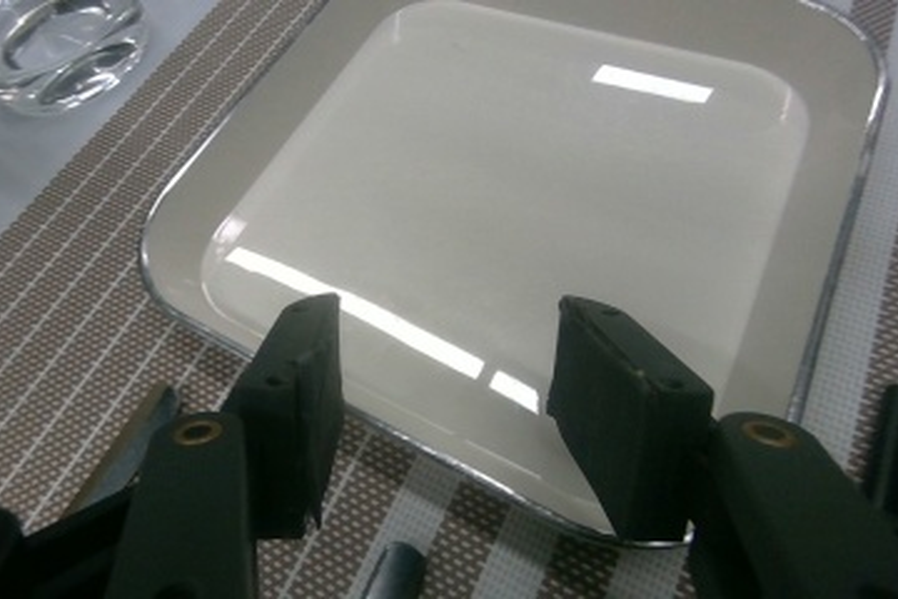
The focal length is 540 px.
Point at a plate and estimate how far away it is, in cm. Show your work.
Position in the image: (482, 155)
Opposite edges: (288, 51), (819, 333)
Apparent span = sqrt((819 - 288)**2 + (333 - 51)**2) = 601 px
True span ~ 16.3 cm
Depth = focal length * true span / apparent span = 540 * 16.3 / 601 = 14.6 cm
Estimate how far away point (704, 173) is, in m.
0.143
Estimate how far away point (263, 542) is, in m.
0.118
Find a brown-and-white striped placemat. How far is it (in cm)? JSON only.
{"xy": [11, 383], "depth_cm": 14.6}
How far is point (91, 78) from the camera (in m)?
0.195
